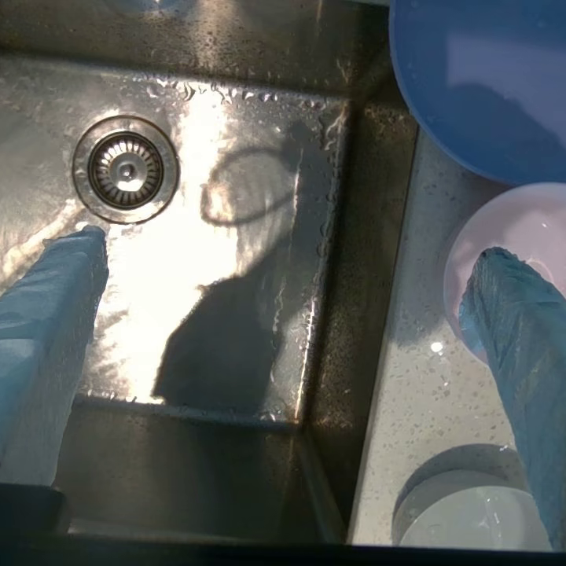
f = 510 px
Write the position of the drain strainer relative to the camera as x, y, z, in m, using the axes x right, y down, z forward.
(-0.127, -0.128, 0.565)

